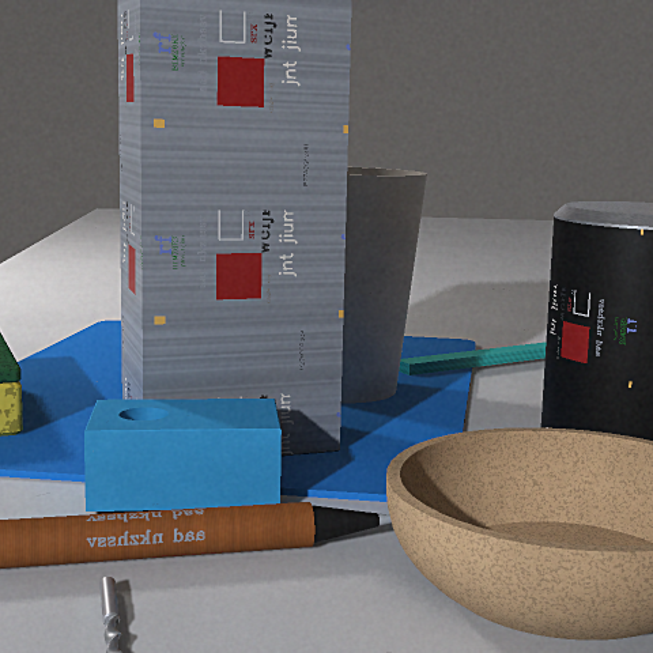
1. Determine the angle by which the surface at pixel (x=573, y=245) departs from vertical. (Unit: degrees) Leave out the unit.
0
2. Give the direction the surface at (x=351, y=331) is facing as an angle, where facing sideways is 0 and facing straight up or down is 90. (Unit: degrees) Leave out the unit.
6
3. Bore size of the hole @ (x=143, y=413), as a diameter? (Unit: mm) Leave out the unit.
18
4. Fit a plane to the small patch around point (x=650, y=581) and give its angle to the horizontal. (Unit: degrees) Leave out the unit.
81
